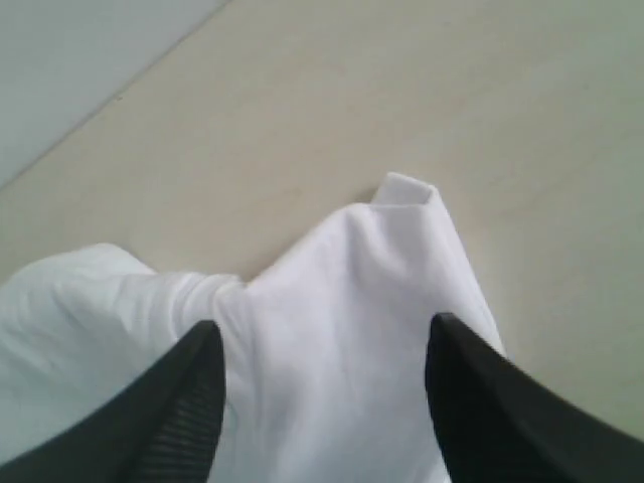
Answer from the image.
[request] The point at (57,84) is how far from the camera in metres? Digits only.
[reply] 0.264
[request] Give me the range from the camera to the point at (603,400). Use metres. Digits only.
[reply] 0.139
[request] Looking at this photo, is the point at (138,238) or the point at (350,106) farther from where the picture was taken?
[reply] point at (138,238)
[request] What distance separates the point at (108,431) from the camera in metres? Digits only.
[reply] 0.073
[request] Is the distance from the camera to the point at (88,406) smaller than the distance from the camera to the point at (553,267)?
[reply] No
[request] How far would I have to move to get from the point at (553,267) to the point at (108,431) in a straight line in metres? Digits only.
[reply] 0.130
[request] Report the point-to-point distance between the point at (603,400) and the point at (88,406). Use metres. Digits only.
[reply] 0.209
